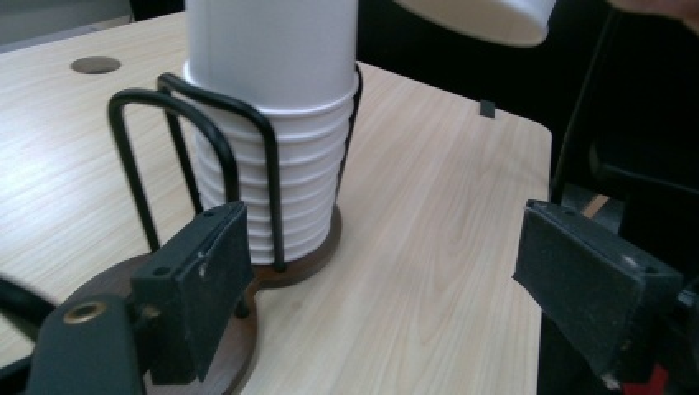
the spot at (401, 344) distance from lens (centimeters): 22
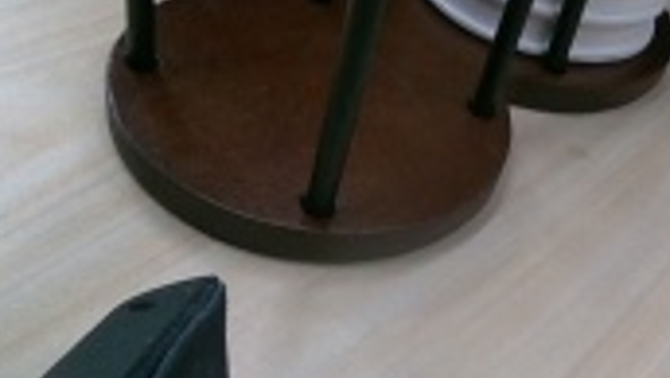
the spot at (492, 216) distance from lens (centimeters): 23
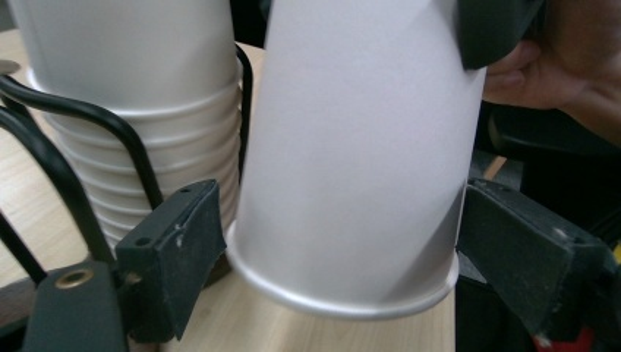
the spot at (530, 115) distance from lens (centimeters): 35
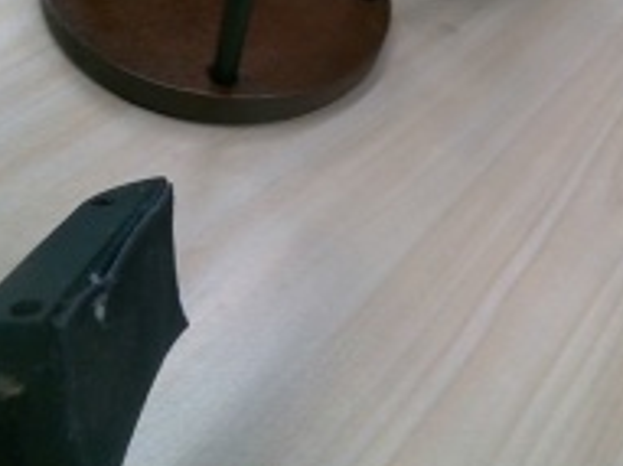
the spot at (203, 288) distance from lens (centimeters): 17
